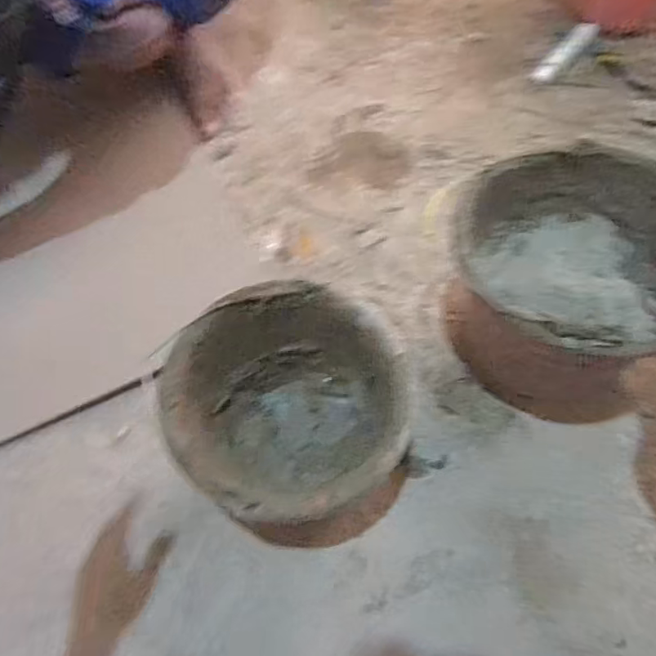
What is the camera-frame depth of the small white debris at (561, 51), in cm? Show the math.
Edges: (536, 84), (596, 24)
Physical size across the view ≈ 14.2 cm
Size in pixels = sqrt((596 - 536)^2 + (84 - 24)^2) = 85 px
Focal length ≈ 540 px
Distance = focal length * physical size / size in pixels = 540 * 14.2 / 85 = 90.2 cm
